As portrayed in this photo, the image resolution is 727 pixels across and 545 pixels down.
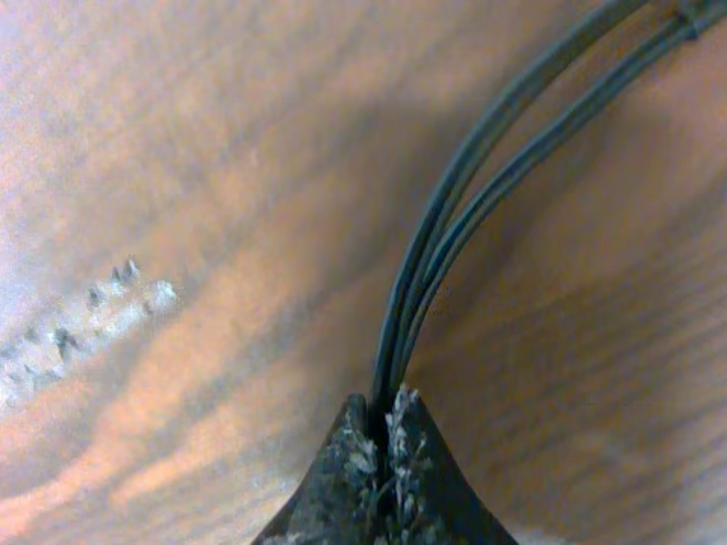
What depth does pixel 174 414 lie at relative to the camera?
0.12 m

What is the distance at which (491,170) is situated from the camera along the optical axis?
0.325ft

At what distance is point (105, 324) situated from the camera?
13.0 cm

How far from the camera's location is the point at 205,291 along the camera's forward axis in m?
0.12

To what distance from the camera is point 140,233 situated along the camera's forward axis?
0.418ft

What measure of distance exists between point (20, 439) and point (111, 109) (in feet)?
0.31

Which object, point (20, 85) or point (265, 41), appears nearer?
point (265, 41)

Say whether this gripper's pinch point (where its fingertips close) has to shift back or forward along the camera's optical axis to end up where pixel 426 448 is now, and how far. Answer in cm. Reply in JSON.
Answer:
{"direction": "back", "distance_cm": 2.2}

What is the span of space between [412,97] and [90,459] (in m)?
0.12

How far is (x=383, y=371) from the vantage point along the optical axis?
0.336 ft

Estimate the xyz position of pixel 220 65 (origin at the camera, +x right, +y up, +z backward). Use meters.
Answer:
(-0.035, 0.051, -0.121)

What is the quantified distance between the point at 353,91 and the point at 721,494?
10.6 cm

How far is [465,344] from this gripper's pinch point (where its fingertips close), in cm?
2.8

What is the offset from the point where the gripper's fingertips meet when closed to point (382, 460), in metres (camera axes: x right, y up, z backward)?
(0.001, 0.007, 0.022)

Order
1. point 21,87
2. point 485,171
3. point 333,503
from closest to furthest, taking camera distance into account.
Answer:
point 333,503, point 485,171, point 21,87

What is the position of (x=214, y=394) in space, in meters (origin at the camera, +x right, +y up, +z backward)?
(-0.036, -0.029, -0.118)

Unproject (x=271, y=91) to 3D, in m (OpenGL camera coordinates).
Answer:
(-0.022, 0.043, -0.117)

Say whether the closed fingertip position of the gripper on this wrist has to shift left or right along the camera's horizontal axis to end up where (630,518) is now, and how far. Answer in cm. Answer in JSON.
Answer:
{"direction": "right", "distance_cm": 4.7}

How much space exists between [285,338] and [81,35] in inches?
4.10

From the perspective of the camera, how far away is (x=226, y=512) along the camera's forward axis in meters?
0.12

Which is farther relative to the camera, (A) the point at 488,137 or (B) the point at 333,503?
(A) the point at 488,137

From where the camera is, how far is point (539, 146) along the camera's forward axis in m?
0.10

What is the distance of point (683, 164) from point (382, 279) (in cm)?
6.1

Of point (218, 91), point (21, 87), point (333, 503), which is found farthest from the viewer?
point (21, 87)

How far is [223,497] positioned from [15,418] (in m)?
0.07

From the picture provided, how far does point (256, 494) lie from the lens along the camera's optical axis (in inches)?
4.47
